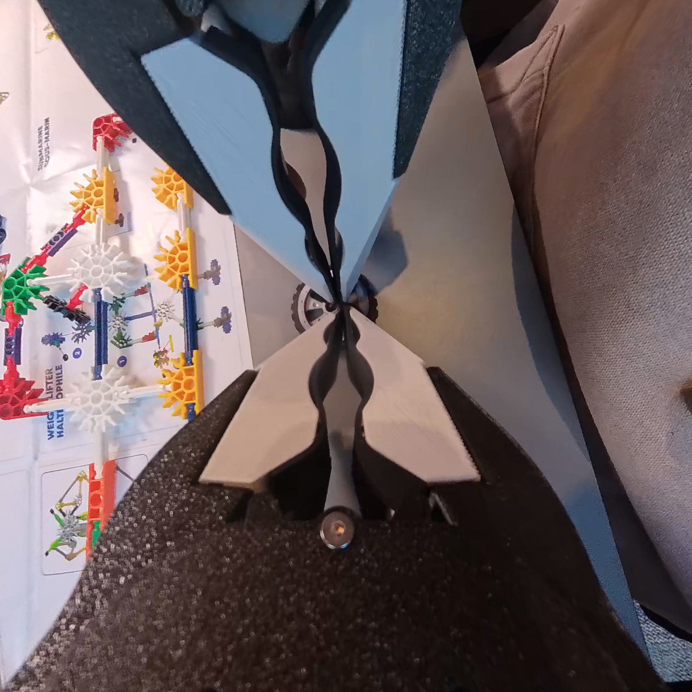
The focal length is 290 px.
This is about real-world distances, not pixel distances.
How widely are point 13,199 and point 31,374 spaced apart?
0.130 metres

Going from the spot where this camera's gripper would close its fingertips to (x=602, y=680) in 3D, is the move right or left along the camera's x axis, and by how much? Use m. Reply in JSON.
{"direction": "right", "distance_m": 0.033}

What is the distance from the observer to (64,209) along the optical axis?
0.198 meters

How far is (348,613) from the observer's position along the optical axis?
0.043 m

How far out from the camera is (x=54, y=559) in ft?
0.534

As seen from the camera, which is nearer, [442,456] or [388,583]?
[388,583]

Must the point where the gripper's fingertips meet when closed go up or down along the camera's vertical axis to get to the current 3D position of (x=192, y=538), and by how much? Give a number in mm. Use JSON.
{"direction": "down", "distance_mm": 50}

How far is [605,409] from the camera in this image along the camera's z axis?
0.113 meters

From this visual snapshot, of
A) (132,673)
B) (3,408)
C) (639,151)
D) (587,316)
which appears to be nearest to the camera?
(132,673)

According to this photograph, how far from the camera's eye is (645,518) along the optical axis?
114 mm

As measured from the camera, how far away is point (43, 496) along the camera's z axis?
170 mm

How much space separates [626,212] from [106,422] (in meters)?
0.246

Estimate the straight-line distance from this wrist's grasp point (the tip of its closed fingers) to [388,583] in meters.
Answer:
0.119

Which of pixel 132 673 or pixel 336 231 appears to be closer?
pixel 132 673

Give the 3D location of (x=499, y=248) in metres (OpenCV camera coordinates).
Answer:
(0.080, -0.051, 0.151)

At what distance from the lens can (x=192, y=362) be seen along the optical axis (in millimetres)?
163

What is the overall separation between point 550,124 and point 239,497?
0.637ft

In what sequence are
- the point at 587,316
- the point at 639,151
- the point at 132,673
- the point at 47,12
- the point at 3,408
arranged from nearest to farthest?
1. the point at 132,673
2. the point at 47,12
3. the point at 639,151
4. the point at 587,316
5. the point at 3,408

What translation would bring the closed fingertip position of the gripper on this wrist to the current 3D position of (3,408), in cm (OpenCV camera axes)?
(-19.4, 5.0, 1.2)

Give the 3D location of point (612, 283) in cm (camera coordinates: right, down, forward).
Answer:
(9.1, -2.1, 9.9)

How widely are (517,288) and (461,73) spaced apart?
13.2 centimetres

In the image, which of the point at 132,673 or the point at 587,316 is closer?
the point at 132,673

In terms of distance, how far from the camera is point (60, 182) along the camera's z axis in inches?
7.95

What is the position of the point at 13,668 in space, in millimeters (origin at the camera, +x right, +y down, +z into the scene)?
(-179, 174, 157)

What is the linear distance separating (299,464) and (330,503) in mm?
94

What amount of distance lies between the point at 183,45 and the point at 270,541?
4.17 inches

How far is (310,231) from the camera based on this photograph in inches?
4.36
